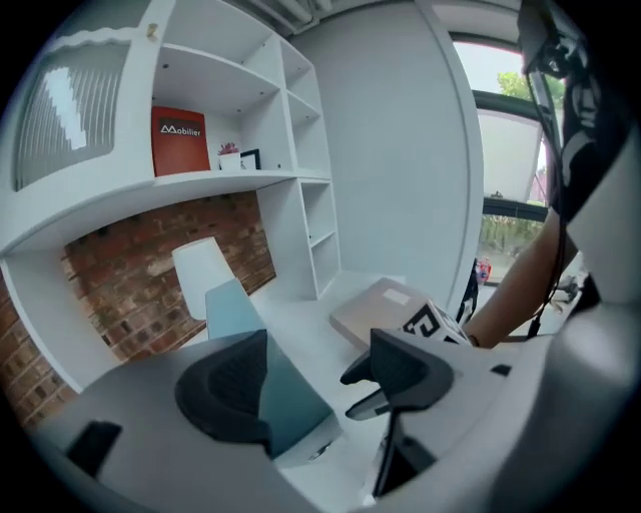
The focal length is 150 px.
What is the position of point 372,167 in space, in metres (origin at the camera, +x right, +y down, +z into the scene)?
(0.259, -0.420, 0.645)

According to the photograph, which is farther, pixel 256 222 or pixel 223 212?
pixel 256 222

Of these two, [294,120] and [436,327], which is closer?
[436,327]

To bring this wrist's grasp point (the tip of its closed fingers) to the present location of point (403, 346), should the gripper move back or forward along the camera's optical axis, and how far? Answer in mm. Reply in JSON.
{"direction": "back", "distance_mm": 51}

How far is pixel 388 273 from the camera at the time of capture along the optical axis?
0.796m

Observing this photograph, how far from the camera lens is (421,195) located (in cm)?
59.6

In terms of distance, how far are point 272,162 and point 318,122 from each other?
1.230 feet

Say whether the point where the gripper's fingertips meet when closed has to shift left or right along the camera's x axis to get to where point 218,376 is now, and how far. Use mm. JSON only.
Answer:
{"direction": "left", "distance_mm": 45}

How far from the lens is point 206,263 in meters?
0.303

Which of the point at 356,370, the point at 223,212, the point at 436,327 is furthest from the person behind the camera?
the point at 223,212

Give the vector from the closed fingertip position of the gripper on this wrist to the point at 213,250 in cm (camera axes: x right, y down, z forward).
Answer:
(-26.0, -6.3, 21.5)

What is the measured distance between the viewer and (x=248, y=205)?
2.146 ft

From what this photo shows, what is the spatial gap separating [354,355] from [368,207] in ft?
2.122

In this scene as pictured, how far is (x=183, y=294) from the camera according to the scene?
11.61 inches

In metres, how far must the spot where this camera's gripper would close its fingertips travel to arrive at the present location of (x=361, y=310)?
0.417

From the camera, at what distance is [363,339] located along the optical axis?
37.4 cm

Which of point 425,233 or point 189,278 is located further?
point 425,233

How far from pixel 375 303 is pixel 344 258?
16.09 inches

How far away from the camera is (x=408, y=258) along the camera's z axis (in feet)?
2.363

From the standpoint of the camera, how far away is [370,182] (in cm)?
67.6

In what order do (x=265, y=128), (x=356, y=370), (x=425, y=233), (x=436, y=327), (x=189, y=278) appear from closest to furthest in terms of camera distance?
(x=436, y=327) → (x=356, y=370) → (x=189, y=278) → (x=265, y=128) → (x=425, y=233)

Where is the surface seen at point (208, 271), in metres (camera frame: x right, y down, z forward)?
(-0.253, 0.037, 0.305)

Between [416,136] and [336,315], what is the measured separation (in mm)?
835

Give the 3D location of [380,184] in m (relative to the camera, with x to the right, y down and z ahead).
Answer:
(0.299, -0.339, 0.660)

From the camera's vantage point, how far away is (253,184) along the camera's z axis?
0.471 meters

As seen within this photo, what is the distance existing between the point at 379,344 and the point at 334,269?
81.5 centimetres

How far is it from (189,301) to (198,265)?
98 millimetres
